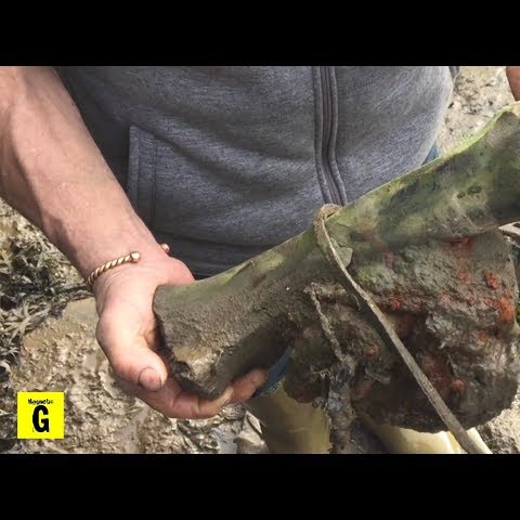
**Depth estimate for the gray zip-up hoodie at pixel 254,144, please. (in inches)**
The camera is 35.6 in from the gray zip-up hoodie at pixel 254,144.

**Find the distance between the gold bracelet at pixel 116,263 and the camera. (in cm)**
Estimated at 89.6 cm.

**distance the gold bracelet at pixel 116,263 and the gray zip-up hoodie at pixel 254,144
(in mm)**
About 158 mm apart.

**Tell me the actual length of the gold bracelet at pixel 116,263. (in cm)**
Around 7.6 cm long.

